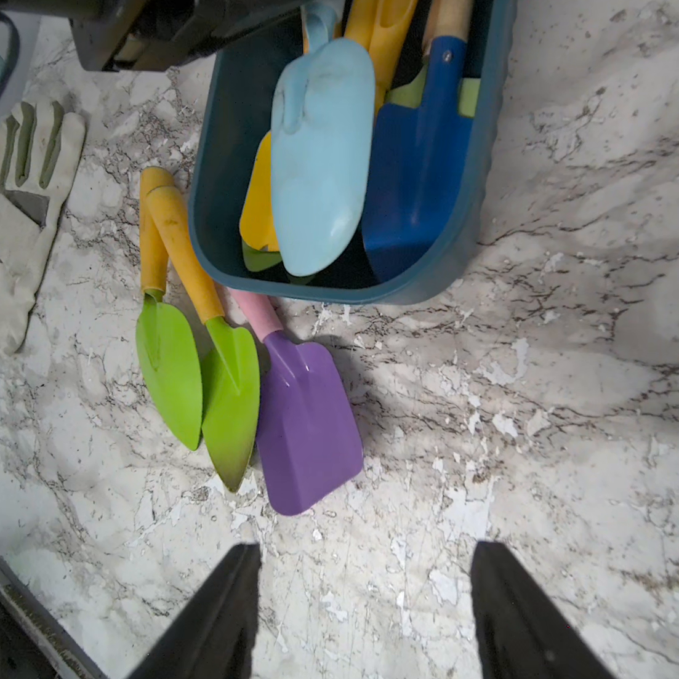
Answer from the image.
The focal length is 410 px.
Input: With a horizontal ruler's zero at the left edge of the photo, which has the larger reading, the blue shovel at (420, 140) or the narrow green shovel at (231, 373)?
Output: The blue shovel
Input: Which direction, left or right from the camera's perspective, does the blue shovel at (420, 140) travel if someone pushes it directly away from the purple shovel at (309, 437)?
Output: Right
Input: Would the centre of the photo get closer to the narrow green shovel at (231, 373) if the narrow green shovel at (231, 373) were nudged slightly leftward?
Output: No
